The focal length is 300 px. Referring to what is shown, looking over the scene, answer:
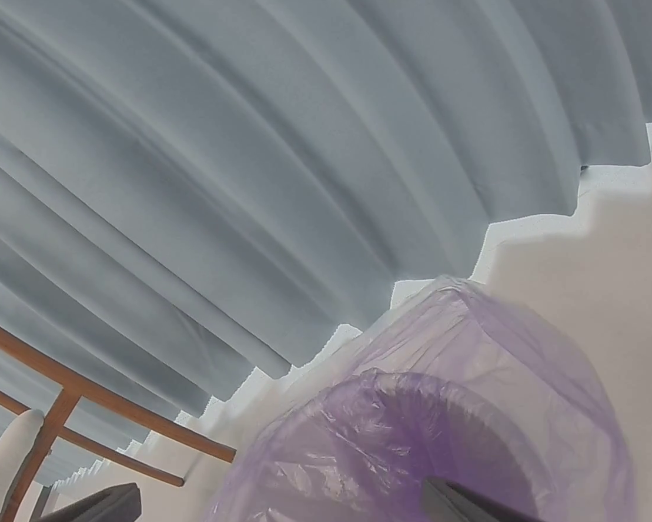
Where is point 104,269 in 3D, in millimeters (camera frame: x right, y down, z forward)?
(-441, -4, 523)

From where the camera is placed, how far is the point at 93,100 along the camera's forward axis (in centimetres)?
40.1

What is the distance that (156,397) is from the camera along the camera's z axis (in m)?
0.748

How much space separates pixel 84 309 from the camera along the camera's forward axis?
560 mm

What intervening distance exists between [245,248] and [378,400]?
0.402 m

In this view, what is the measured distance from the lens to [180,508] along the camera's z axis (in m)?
0.532

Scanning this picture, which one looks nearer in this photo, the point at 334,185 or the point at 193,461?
the point at 334,185

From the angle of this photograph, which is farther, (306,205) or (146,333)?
(146,333)

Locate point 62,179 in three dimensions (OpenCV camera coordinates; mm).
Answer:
(-405, -156, 383)

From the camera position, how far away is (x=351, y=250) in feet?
1.763

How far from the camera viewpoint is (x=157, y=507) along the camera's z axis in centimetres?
58.3

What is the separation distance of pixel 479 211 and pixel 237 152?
0.414m

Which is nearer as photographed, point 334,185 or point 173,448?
point 334,185

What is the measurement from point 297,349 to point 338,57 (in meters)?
0.495

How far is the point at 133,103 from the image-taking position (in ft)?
1.072

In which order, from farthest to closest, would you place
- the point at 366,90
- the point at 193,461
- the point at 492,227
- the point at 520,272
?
the point at 193,461
the point at 492,227
the point at 520,272
the point at 366,90

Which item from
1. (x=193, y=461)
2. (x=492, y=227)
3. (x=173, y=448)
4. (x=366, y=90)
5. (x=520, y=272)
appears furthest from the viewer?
(x=173, y=448)

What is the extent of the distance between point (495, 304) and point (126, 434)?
3.893ft

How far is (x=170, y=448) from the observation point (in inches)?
29.44

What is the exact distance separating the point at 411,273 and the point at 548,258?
0.242 m

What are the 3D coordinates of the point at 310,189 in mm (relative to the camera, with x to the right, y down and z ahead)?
(-23, -117, 505)

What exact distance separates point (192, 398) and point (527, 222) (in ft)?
2.833

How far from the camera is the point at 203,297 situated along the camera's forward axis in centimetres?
51.6
